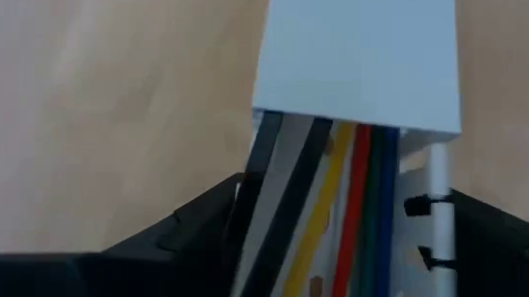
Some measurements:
Q: Operator question: how far should I jog the arm left/right and up/down to center on the plain white cover located at <362, 42>?
A: right 0.006 m and up 0.049 m
